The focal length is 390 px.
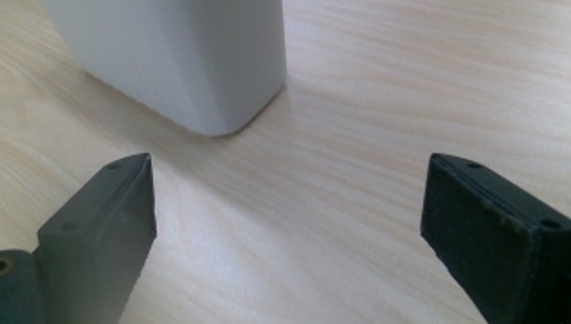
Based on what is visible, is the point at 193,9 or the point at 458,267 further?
the point at 193,9

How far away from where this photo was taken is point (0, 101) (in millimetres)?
249

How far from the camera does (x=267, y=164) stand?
0.649 ft

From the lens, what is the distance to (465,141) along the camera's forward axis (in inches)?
7.75

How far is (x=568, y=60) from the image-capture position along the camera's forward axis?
0.22m

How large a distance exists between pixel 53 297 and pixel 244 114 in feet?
0.49

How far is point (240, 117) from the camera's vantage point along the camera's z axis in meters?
0.20

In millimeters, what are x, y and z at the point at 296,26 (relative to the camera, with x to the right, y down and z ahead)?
(7, -93, 267)

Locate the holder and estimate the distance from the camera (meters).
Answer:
[163,17], 0.145 meters

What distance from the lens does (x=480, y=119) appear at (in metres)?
0.20

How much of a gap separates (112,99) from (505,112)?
0.732ft

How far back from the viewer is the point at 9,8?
32.7 centimetres

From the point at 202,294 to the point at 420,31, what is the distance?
0.20 meters

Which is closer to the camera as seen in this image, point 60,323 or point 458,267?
point 60,323

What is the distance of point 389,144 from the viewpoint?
0.20 m

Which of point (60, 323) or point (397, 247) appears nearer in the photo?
point (60, 323)

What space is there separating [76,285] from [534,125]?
0.21m

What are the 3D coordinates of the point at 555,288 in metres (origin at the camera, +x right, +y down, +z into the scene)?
(0.046, 0.022, 0.071)
